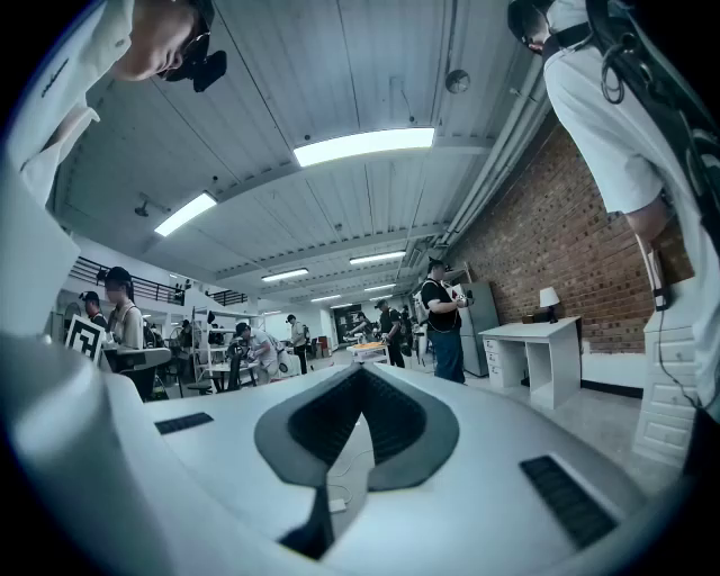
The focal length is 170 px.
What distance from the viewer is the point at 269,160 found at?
56.63 inches

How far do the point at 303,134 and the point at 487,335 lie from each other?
312.4cm

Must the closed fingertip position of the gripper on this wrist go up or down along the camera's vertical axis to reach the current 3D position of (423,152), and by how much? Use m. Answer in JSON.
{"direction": "up", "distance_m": 1.381}

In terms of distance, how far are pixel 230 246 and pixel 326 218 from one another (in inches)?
79.48

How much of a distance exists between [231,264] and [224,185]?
2.511 metres

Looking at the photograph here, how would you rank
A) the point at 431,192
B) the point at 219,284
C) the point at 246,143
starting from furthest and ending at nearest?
1. the point at 219,284
2. the point at 431,192
3. the point at 246,143

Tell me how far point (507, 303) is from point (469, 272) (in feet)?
3.604

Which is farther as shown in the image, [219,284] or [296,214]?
[219,284]

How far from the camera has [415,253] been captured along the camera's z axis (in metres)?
4.031

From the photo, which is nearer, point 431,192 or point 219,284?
point 431,192

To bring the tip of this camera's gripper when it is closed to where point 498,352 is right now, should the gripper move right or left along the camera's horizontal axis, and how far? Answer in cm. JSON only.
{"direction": "right", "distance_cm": 168.1}

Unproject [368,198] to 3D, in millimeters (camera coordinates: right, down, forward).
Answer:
(43, -1208, 2354)

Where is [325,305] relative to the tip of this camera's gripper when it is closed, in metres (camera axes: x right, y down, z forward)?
(-1.270, 0.746, 5.216)

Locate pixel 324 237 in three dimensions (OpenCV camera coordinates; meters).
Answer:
(-0.793, -0.828, 3.184)

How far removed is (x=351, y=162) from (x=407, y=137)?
0.617 meters

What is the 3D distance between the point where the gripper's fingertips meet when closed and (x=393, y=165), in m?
2.284

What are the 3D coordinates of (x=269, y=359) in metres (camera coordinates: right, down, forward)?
(-1.454, 1.196, 2.234)

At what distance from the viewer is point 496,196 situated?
189.5cm

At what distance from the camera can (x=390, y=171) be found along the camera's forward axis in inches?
75.38

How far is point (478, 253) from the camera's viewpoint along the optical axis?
8.823 ft

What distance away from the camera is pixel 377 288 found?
508.8 cm

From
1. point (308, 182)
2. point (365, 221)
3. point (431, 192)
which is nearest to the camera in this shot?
point (308, 182)

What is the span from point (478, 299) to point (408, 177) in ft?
6.968

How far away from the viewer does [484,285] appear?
2479mm

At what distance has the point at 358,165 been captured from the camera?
5.810ft

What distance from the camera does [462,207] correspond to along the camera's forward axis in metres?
2.199
